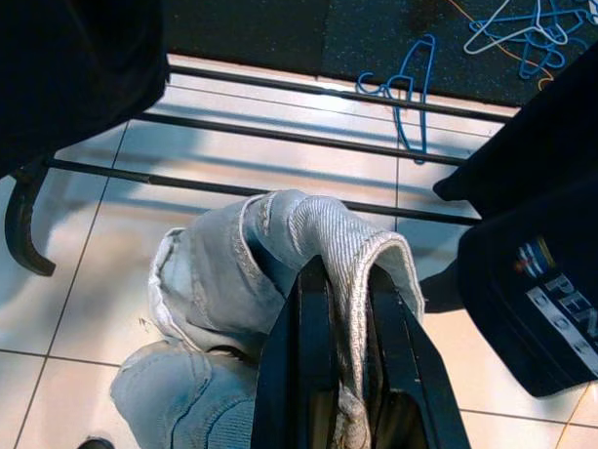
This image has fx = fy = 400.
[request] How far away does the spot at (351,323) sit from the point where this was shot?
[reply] Approximately 7.5 centimeters.
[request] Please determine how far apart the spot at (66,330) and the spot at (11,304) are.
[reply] The distance is about 10.6 centimeters.
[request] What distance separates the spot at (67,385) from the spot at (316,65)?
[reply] The distance is about 75.6 centimeters.
